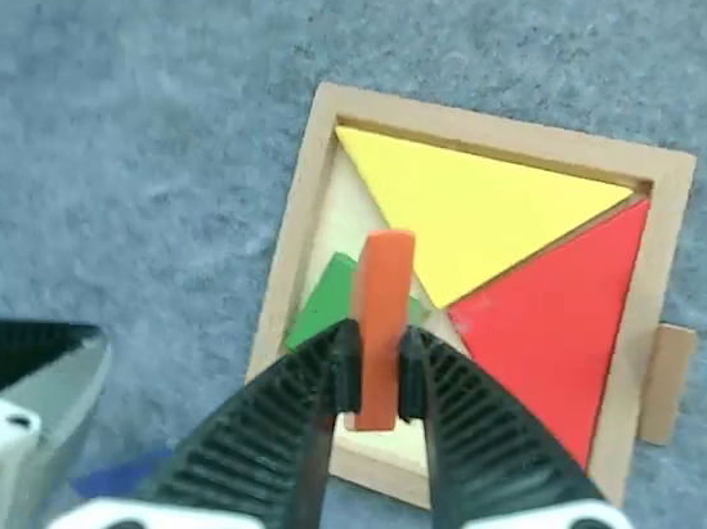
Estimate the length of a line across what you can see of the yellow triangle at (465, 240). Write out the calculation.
Actual size ~ 4.5 cm
Opposite edges: (452, 301), (484, 158)
Size in the image = sqrt((484 - 452)**2 + (301 - 158)**2) = 147 px
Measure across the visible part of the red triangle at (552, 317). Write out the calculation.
Actual size ~ 4.4 cm
Opposite edges: (467, 297), (616, 333)
Size in the image = sqrt((616 - 467)**2 + (333 - 297)**2) = 153 px
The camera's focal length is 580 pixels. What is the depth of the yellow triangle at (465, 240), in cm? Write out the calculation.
Depth = focal length * actual size / size in the image = 580 * 4.5 / 147 = 17.8 cm
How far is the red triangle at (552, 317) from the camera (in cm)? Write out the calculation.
Depth = focal length * actual size / size in the image = 580 * 4.4 / 153 = 16.7 cm
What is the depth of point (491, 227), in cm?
17.6
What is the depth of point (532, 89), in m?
0.186
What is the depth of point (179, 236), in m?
0.213
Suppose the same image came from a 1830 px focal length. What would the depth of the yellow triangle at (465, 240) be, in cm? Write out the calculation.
Depth = focal length * actual size / size in the image = 1830 * 4.5 / 147 = 56.0 cm
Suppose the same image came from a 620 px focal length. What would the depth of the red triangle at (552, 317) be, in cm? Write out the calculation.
Depth = focal length * actual size / size in the image = 620 * 4.4 / 153 = 17.8 cm
